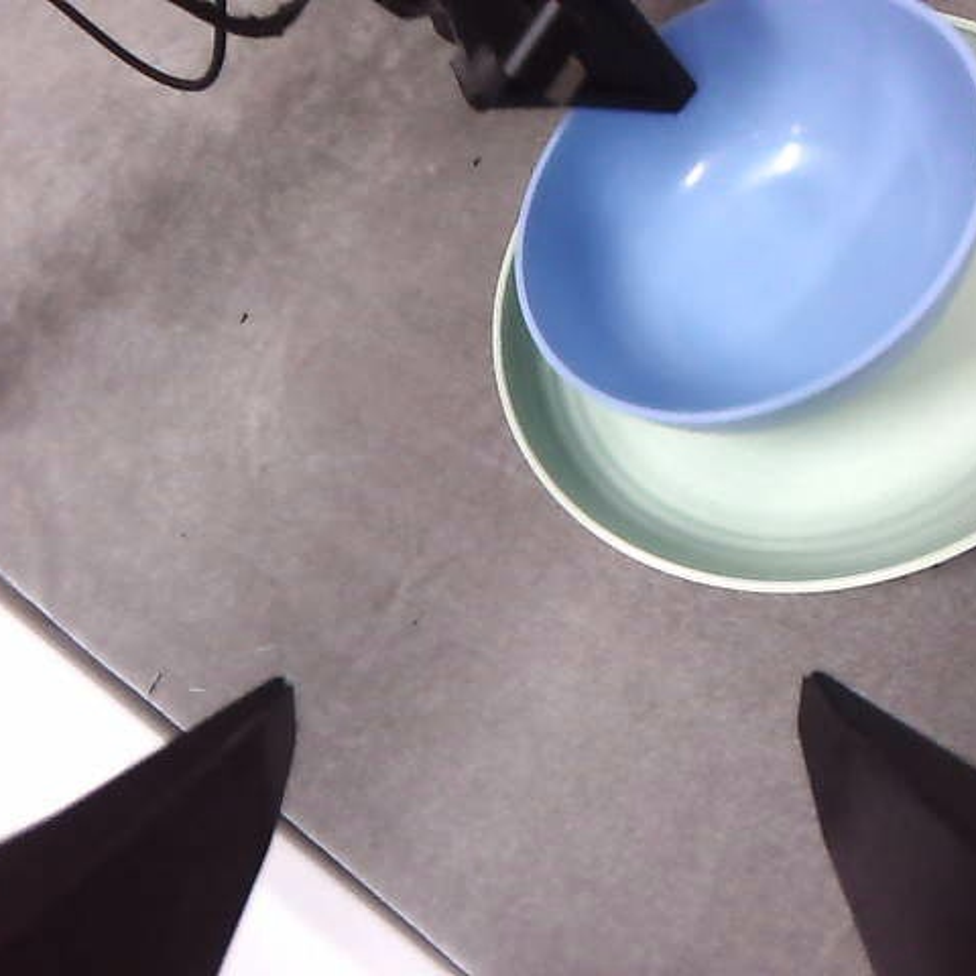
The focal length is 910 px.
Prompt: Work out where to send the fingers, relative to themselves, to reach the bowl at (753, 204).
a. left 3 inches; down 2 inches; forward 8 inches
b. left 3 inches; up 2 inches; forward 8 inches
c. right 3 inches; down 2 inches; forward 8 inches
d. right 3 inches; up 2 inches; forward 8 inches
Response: d

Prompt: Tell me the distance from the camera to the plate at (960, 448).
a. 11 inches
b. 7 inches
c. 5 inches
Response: a

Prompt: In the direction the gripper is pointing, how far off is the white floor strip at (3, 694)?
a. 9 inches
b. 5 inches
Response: a

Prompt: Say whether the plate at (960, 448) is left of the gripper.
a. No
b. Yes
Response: a

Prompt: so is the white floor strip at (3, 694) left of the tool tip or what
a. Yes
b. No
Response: a

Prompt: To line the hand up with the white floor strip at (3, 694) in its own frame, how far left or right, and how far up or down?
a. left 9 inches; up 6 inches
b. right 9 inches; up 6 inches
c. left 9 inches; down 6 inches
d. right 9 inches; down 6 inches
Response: c

